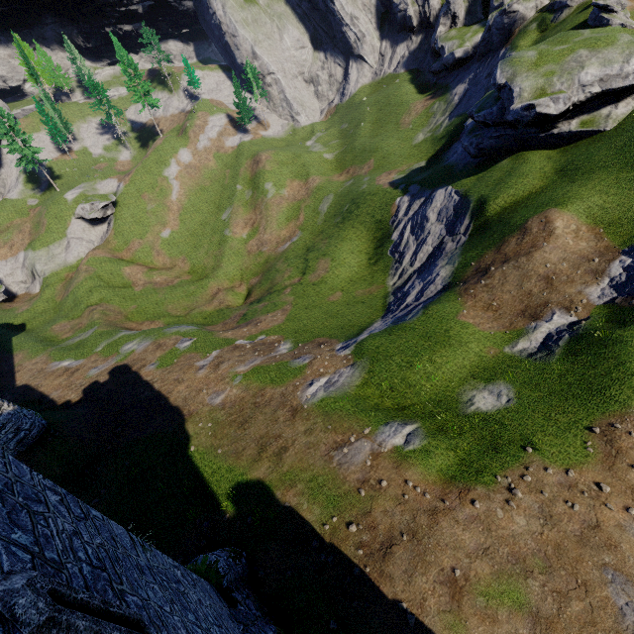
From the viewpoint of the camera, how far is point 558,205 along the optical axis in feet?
76.0

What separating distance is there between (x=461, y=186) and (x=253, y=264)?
104 feet

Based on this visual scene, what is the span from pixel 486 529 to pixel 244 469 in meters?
12.3

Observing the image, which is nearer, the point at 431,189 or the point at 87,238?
the point at 431,189

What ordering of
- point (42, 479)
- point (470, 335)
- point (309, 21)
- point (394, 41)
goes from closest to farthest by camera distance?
point (42, 479)
point (470, 335)
point (394, 41)
point (309, 21)

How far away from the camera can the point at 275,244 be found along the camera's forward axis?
51469mm

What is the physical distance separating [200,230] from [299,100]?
3763 centimetres

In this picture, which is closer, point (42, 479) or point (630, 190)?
point (42, 479)

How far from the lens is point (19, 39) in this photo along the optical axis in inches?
2473

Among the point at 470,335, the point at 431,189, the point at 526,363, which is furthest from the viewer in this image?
the point at 431,189

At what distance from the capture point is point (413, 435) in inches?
651

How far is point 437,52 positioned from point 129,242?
63.4 metres

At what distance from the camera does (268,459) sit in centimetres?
1820

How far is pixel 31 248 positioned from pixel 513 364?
7233cm

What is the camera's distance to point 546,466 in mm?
13445

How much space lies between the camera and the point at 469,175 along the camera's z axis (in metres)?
32.4

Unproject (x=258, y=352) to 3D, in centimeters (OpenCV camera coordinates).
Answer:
(-535, 319, 2875)

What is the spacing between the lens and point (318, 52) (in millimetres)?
69375

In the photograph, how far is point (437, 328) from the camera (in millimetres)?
21906

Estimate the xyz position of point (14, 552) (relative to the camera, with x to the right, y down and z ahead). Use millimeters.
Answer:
(-3860, 3001, 4043)

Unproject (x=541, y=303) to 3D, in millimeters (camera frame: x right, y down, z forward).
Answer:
(14355, -856, 20281)

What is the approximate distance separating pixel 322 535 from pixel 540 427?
11112 millimetres
